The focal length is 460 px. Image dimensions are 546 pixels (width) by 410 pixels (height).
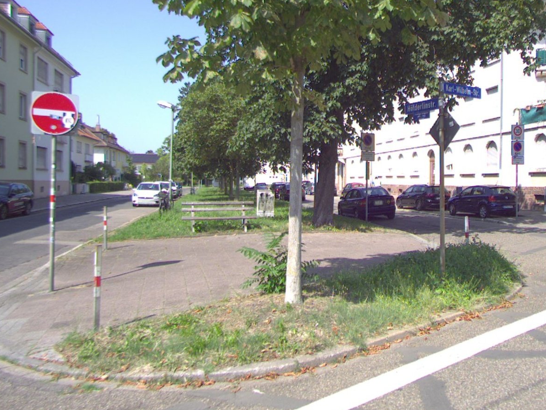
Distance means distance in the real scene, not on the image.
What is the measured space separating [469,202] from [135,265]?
640 inches

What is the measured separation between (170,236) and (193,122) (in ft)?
39.1

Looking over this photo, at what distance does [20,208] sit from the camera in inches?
878

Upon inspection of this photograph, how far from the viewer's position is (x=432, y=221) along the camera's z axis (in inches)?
660

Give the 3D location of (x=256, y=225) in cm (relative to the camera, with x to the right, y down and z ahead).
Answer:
(-42, 55, 1329)

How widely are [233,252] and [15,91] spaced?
1154 inches

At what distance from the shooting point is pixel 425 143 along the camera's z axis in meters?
32.9

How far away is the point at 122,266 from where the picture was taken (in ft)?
28.5

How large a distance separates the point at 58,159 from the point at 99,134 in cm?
3924

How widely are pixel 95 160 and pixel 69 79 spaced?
34.2m

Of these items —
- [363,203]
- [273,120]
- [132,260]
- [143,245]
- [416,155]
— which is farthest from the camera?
[416,155]

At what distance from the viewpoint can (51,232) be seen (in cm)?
1425

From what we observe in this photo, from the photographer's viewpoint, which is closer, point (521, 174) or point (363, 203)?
point (363, 203)

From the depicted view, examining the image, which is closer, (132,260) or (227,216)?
(132,260)

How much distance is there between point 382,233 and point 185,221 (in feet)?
18.7

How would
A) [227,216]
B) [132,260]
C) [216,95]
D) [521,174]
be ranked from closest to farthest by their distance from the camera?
[132,260] < [227,216] < [216,95] < [521,174]

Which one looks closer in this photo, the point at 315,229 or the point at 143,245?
the point at 143,245

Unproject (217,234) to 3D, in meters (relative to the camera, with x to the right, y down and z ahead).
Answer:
(-1.42, 0.72, 12.32)

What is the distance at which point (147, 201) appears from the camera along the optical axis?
29045 mm

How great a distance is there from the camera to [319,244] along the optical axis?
10.6 metres

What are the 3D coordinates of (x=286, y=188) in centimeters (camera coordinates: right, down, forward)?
(119, -127, 3772)

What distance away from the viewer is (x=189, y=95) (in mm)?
21700

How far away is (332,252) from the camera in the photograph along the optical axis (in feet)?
31.0
